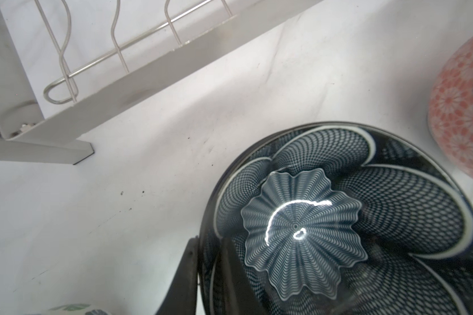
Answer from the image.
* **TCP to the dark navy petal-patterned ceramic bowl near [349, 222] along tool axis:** 2.2 cm
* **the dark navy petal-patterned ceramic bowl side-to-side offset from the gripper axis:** right: 8.7 cm
